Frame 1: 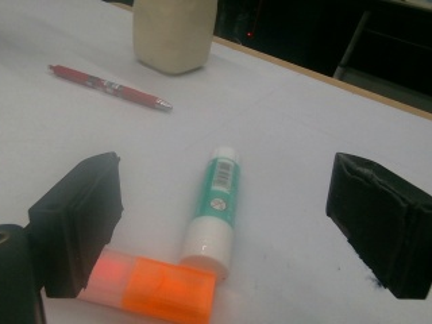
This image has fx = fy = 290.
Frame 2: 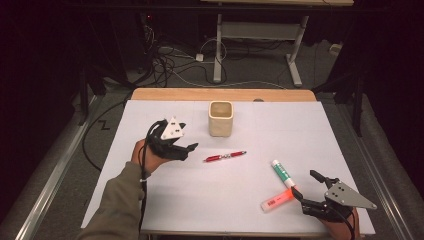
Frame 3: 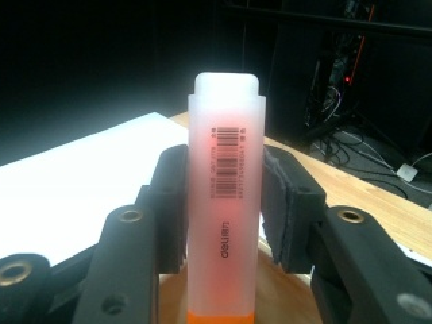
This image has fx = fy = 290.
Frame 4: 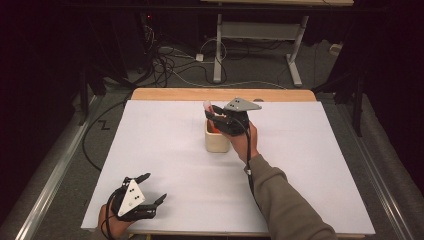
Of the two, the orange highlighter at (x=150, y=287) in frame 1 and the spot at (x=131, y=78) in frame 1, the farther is the spot at (x=131, y=78) in frame 1.
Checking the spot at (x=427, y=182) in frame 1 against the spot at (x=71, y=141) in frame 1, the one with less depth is the spot at (x=71, y=141) in frame 1.
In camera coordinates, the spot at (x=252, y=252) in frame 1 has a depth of 0.18 m.
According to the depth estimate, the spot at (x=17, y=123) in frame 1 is 0.23 m from the camera.
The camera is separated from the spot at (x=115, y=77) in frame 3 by 0.96 m.
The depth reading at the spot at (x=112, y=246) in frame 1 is 0.16 m.
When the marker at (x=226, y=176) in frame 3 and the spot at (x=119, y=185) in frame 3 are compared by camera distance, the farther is the spot at (x=119, y=185) in frame 3.
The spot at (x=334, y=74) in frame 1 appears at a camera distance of 1.59 m.
